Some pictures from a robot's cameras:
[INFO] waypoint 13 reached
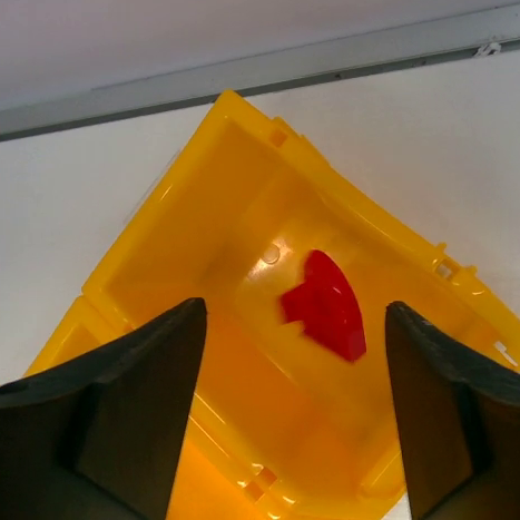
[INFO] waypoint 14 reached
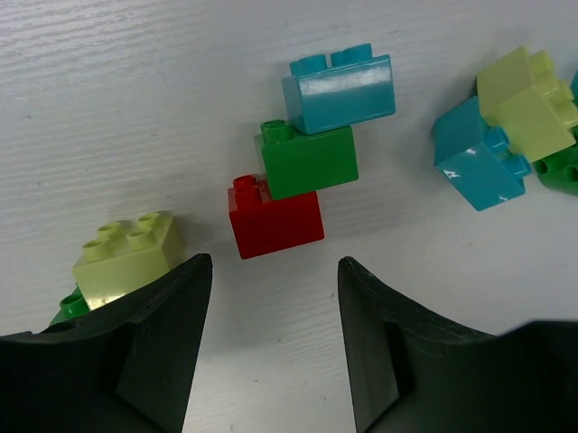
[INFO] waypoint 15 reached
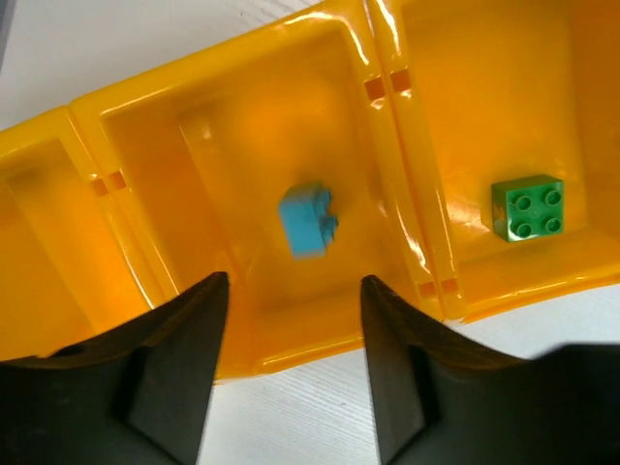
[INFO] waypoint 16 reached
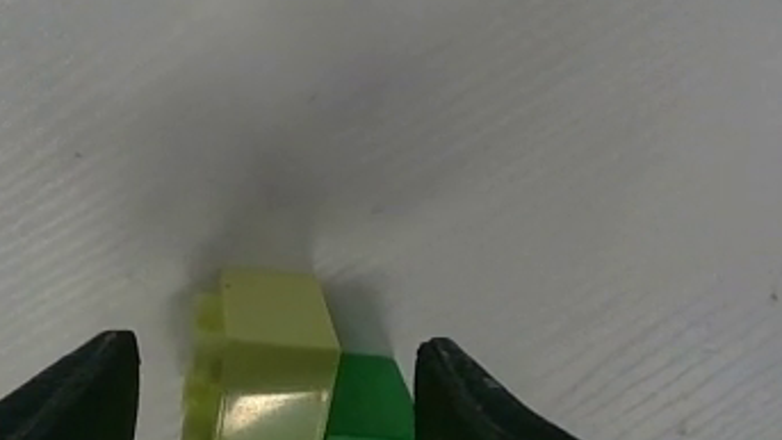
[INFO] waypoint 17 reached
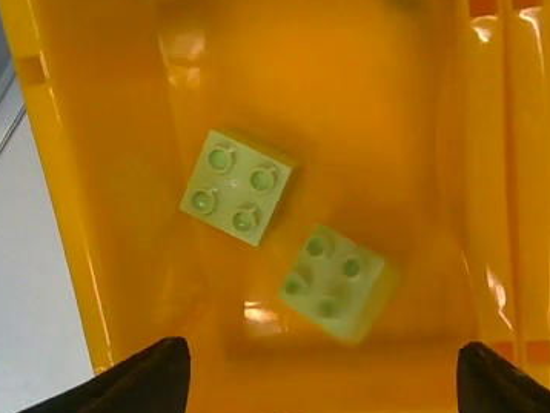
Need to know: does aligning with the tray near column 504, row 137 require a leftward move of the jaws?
No.
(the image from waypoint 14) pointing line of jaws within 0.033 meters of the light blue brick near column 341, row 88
No.
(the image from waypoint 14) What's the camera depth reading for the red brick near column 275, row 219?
Approximately 0.126 meters.
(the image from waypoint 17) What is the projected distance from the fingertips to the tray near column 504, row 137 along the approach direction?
Approximately 0.038 meters.
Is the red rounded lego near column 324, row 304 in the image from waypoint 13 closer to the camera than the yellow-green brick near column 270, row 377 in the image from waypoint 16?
No.
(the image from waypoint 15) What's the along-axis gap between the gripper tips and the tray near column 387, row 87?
Approximately 0.050 meters.
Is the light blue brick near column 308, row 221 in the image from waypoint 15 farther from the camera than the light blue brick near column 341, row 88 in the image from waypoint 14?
Yes.
